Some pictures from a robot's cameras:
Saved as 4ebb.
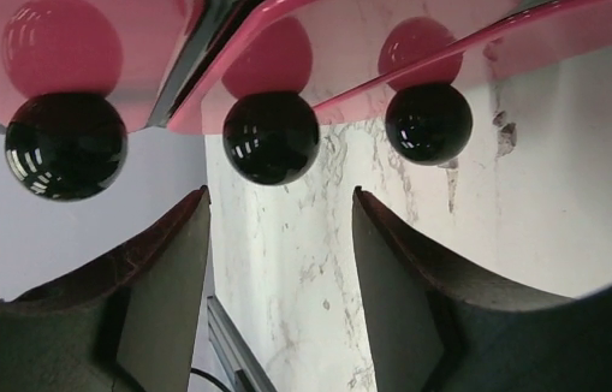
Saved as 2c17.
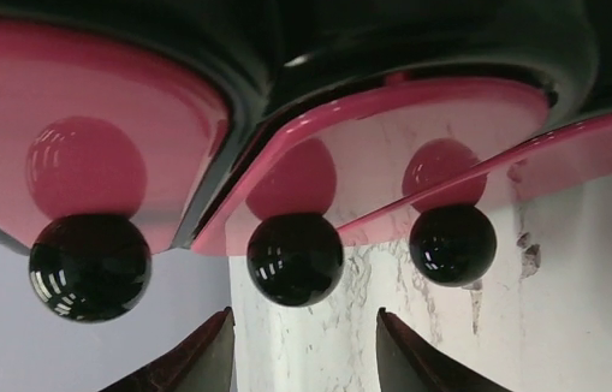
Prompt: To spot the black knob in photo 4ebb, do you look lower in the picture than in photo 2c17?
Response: no

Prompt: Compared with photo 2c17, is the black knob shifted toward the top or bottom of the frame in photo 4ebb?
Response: top

